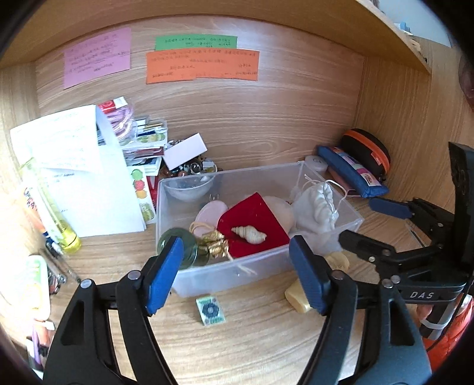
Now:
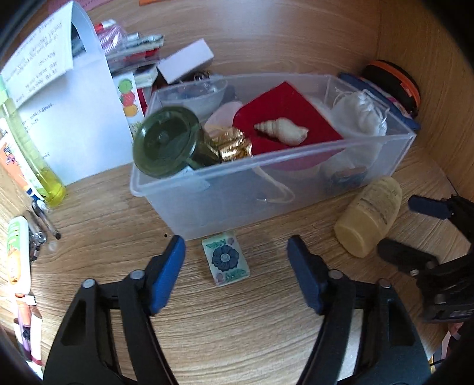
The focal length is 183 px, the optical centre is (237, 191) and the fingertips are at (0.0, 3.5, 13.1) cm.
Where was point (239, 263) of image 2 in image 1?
[219, 313]
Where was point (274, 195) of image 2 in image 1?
[242, 274]
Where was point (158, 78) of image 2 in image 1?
[162, 164]
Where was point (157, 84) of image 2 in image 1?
[161, 169]
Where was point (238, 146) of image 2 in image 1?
[220, 245]
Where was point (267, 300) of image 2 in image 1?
[236, 337]
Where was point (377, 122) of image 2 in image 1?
[328, 215]
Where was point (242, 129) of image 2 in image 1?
[223, 233]
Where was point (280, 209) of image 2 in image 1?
[249, 280]
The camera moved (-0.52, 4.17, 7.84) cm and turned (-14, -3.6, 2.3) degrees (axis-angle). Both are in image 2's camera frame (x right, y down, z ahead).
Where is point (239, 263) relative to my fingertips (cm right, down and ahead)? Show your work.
Same point in image 1: (219, 313)
Lens distortion: too large to triangulate
Estimated depth ≈ 11.9 cm
Right of the camera ≈ 0.2 cm
Down from the camera ≈ 4.9 cm
From the fingertips = (right, down, depth) - fingertips = (0.2, 4.9, 11.9) - (0.0, 3.5, 13.1) = (0.2, 1.4, -1.2) cm
Between the fingers? maybe
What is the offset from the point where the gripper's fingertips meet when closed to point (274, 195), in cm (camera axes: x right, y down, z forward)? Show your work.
Same point in image 1: (242, 274)
Lens distortion: too large to triangulate
Estimated depth ≈ 12.3 cm
Right of the camera = (x - centre x) · depth / focal length = (274 - 237) · 12.3 / 183 = 2.5 cm
Down from the camera = (y - centre y) · depth / focal length = (195 - 191) · 12.3 / 183 = 0.3 cm
From the fingertips = (right, down, depth) - fingertips = (2.5, 0.3, 12.3) - (0.0, 3.5, 13.1) = (2.5, -3.2, -0.8) cm
Between the fingers? no
